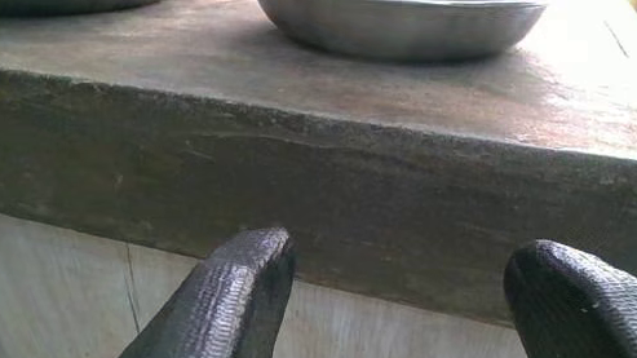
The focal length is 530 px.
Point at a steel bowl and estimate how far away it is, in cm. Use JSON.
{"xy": [374, 7], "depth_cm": 21.0}
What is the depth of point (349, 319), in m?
0.259
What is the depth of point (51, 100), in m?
0.213
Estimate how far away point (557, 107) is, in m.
0.202
